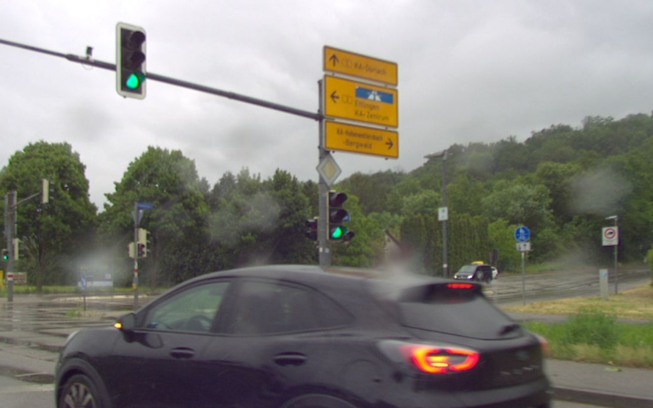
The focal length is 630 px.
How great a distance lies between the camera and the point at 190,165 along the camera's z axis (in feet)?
167

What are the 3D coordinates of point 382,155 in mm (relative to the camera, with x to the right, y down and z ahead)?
(1331, -1145, 16125)

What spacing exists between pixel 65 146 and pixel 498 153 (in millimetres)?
38834

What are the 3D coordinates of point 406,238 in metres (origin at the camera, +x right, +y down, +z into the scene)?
(9.05, 3.94, 73.84)

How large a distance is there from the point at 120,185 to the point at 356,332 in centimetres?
4904

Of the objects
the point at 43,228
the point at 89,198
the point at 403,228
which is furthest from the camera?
the point at 403,228

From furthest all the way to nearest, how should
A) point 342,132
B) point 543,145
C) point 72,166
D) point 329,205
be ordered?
1. point 329,205
2. point 72,166
3. point 543,145
4. point 342,132

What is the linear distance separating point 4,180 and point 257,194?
2094 centimetres

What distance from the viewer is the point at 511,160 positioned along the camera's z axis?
83.9ft

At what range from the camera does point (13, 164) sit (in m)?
48.2

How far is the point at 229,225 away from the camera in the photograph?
2073 inches

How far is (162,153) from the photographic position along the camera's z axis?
49639 millimetres

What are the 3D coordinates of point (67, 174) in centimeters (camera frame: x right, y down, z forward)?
(-2064, -237, 4904)

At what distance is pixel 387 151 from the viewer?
1624cm

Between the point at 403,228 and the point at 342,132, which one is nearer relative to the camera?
the point at 342,132

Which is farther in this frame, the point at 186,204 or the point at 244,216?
the point at 244,216

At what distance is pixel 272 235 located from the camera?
5496cm

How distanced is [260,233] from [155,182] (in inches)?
402

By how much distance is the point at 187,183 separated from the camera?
49.7m

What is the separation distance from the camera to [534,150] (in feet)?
83.6

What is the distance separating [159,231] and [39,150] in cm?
1233

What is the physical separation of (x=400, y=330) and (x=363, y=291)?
36 centimetres

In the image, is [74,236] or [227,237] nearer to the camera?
[74,236]
